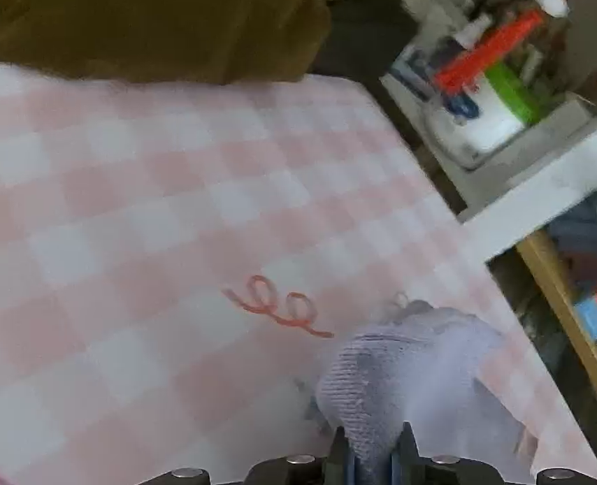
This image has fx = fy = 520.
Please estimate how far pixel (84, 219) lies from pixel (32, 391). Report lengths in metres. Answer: The distance is about 0.079 metres.
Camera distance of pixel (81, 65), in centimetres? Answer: Somewhere near 24.1 centimetres.
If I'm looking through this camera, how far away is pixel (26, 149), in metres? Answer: I'd estimate 0.210 metres.
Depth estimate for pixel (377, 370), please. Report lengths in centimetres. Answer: Looks like 13.5 centimetres.
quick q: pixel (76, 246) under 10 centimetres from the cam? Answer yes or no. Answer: No.
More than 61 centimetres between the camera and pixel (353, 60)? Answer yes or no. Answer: No.
